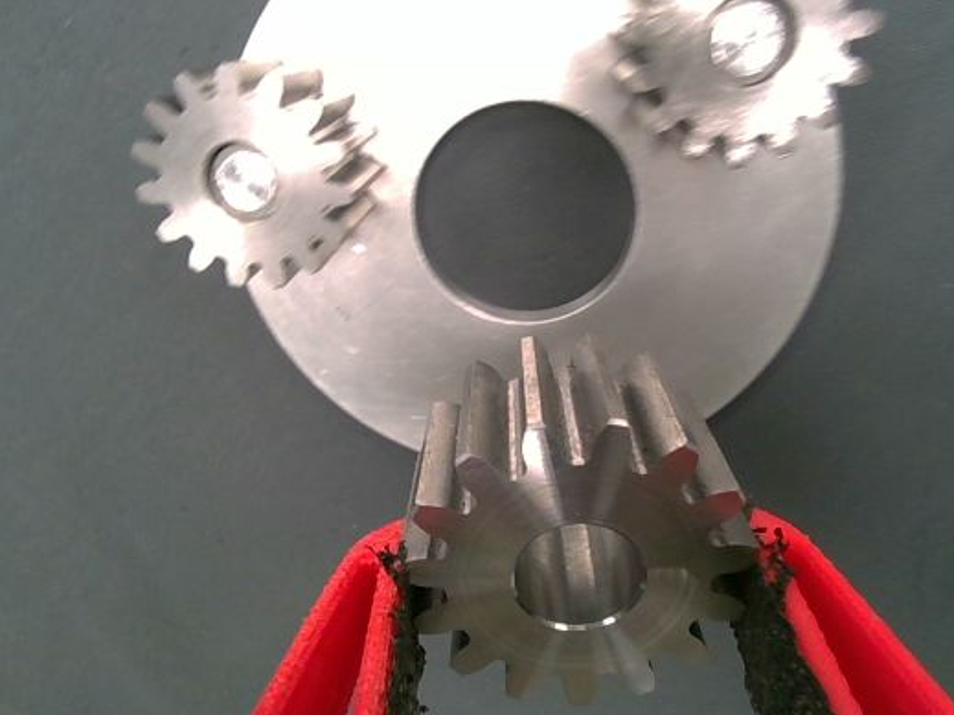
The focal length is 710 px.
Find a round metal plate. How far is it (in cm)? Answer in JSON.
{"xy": [436, 15], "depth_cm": 14.1}
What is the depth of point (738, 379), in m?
0.172
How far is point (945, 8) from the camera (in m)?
0.145
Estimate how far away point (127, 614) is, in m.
0.222
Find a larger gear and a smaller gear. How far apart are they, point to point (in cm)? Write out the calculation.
Larger gear: pixel (607, 475), depth ≈ 7.7 cm
Smaller gear: pixel (265, 168), depth ≈ 13.1 cm
Gap in the image plane ≈ 7.3 cm
Depth gap = 13.1 − 7.7 = 5.4 cm
Total distance = √(gap in the image plane² + depth gap²) = √(7.3² + 5.4²) = 9.1 cm
